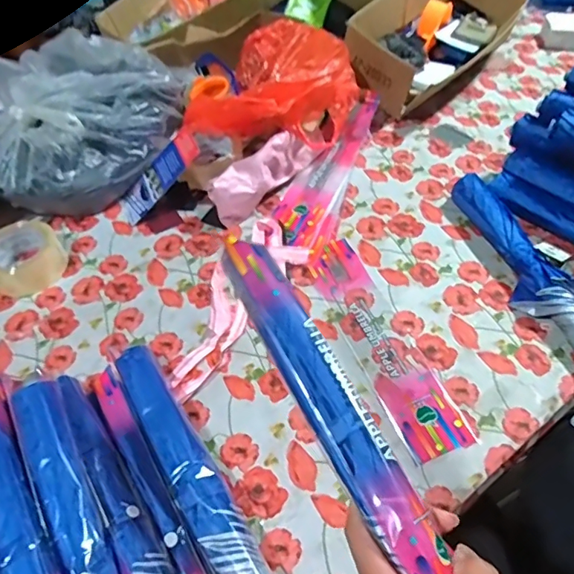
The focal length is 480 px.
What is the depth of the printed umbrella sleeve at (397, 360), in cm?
61.3
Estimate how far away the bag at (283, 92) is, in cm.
81.6
